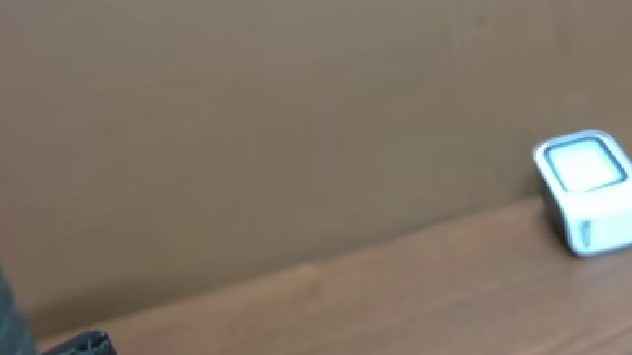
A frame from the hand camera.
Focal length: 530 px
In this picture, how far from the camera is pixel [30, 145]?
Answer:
66.9 cm
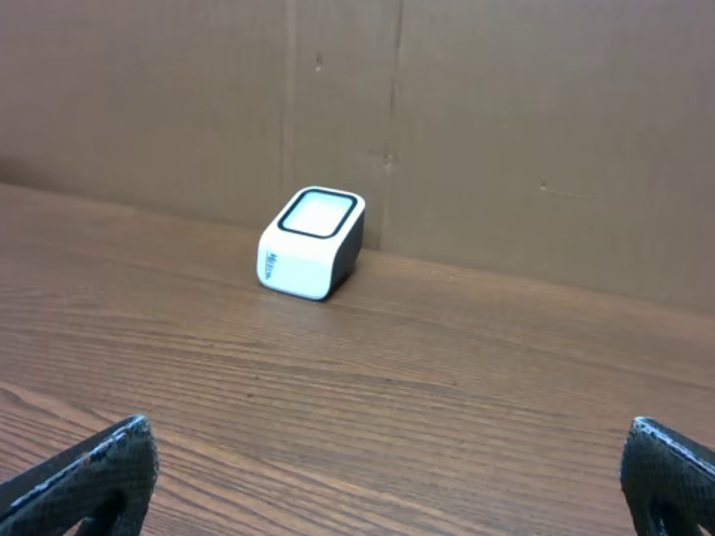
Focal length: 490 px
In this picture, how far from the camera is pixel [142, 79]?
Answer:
69.4 cm
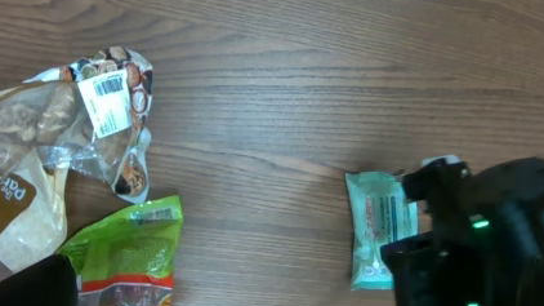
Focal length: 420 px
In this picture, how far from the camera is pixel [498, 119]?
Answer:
50.2 cm
